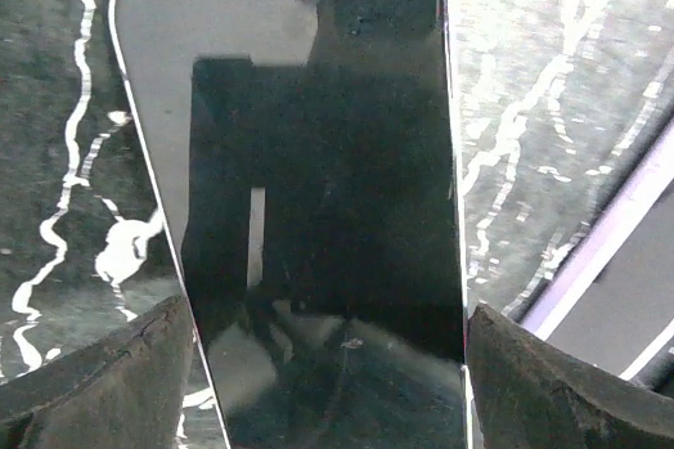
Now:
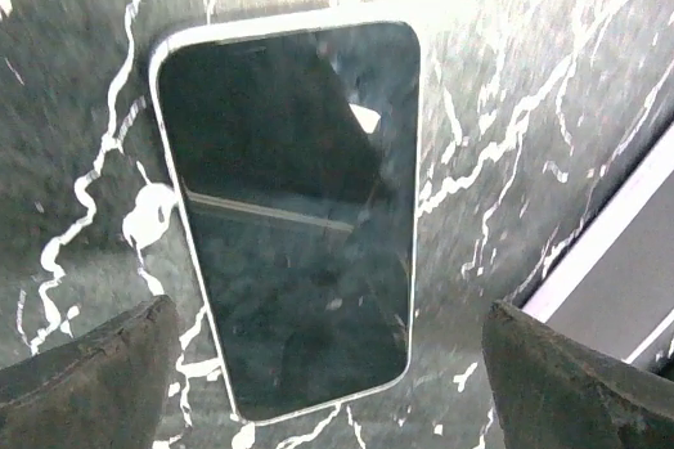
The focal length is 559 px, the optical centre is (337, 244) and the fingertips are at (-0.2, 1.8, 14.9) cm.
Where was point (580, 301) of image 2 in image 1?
[588, 305]
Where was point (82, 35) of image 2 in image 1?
[30, 69]
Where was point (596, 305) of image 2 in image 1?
[605, 307]
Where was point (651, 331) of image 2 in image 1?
[665, 328]
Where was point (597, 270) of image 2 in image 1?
[607, 271]
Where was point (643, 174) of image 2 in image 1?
[651, 168]
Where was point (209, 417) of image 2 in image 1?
[206, 445]
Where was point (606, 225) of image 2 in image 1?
[614, 224]
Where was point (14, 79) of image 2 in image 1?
out of view
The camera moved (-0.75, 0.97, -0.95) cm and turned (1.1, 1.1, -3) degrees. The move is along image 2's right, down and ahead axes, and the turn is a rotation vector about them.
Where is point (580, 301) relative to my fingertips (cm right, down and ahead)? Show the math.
Match in image 1: (588, 305)
Lens distortion: small
Corrected for the turn = (588, 305) rotated by (-1.1, -1.1, 3) degrees = (572, 328)
Shift in y = 328 − 301 = 27 px
Pixels from centre = 328 − 244 = 84 px
Depth = (focal length × move down − pixels from centre × move ahead) ÷ shift = (559 × 0.97 − 84 × (-0.95)) ÷ 27 = (542.23 − (-79.8)) ÷ 27 = 622.03 ÷ 27 = 23.0 cm
Right of the camera = (x − centre x) × depth ÷ focal length = (580 − 337) × 23.0 ÷ 559 = 10.0 cm
Down from the camera = (y − centre y) × depth ÷ focal length = (301 − 244) × 23.0 ÷ 559 = 2.3 cm
Offset = (right, down, depth) − fingertips = (10.0, 2.3, 23.0) − (-0.2, 1.8, 14.9) = (10.2, 0.5, 8.1) cm
Would closing now pinch that exact spot? no
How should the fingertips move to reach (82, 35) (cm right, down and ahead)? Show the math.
Match in image 1: (30, 69)
Lens distortion: small
Corrected for the turn = (30, 69) rotated by (-1.1, -1.1, 3) degrees = (27, 63)
Shift in x = 27 − 82 = -55 px
Pixels from centre = 27 − 337 = -310 px
Depth = (focal length × move right − pixels from centre × move ahead) ÷ shift = (559 × (-0.75) − (-310) × (-0.95)) ÷ (-55) = (-419.25 − 294.5) ÷ (-55) = -713.75 ÷ (-55) = 13.0 cm
Right of the camera = (x − centre x) × depth ÷ focal length = (82 − 337) × 13.0 ÷ 559 = -5.9 cm
Down from the camera = (y − centre y) × depth ÷ focal length = (35 − 244) × 13.0 ÷ 559 = -4.9 cm
Offset = (right, down, depth) − fingertips = (-5.9, -4.9, 13.0) − (-0.2, 1.8, 14.9) = (-5.7, -6.7, -1.9) cm
Would closing now pinch that exact spot? no
